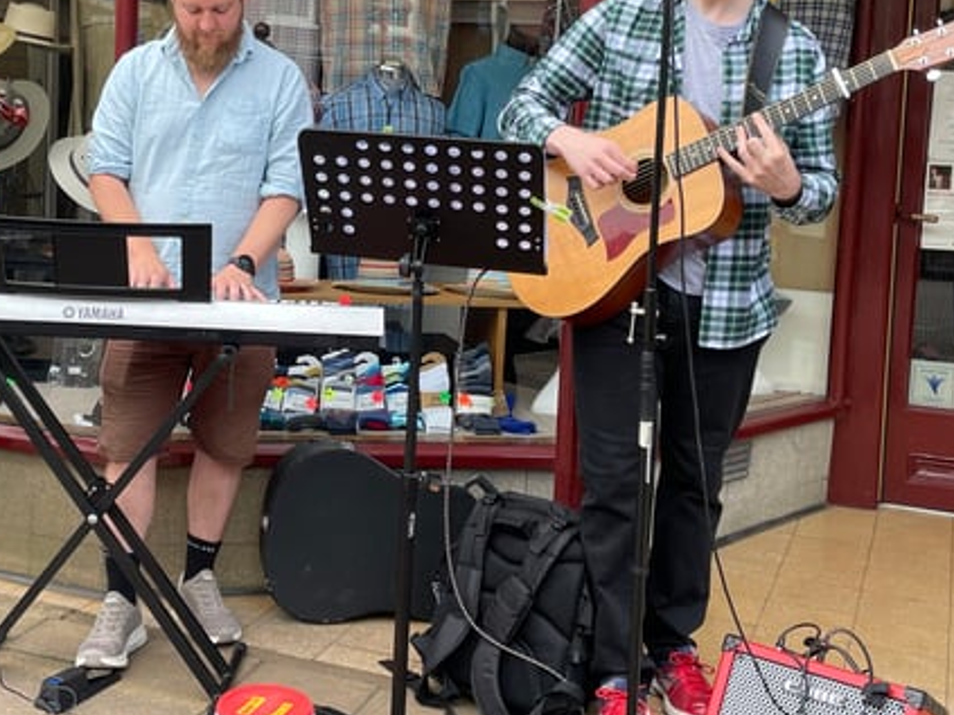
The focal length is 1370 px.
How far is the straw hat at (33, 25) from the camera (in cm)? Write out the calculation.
Opposite edges: (3, 21), (56, 21)
True size ≈ 18.7 cm
Size in the image = 56 - 3 = 53 px
Depth = focal length * true size / size in the image = 1370 * 18.7 / 53 = 483.4 cm
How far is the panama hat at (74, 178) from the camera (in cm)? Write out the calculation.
Opposite edges: (80, 134), (88, 212)
True size ≈ 26.9 cm
Size in the image = sqrt((88 - 80)^2 + (212 - 134)^2) = 78 px
Depth = focal length * true size / size in the image = 1370 * 26.9 / 78 = 472.5 cm
